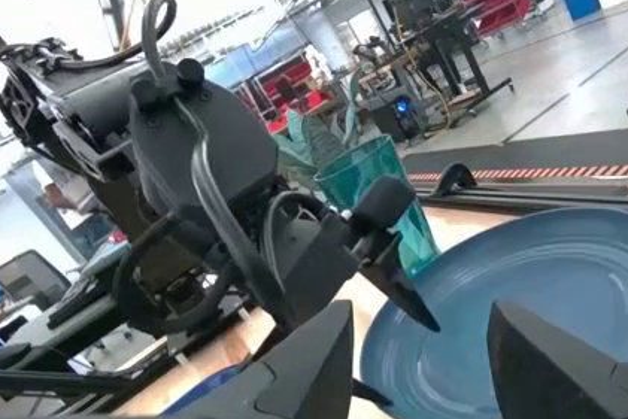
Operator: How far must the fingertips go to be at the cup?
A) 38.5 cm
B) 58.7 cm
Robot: A) 38.5 cm
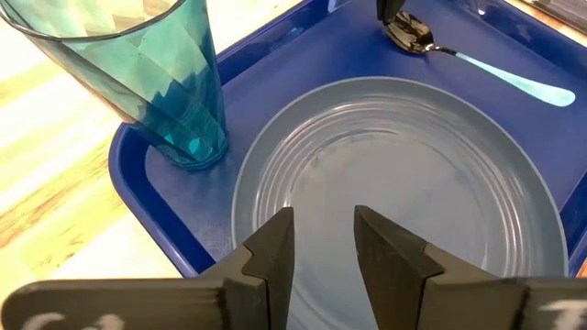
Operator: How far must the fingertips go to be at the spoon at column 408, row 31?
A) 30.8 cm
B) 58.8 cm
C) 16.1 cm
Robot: A) 30.8 cm
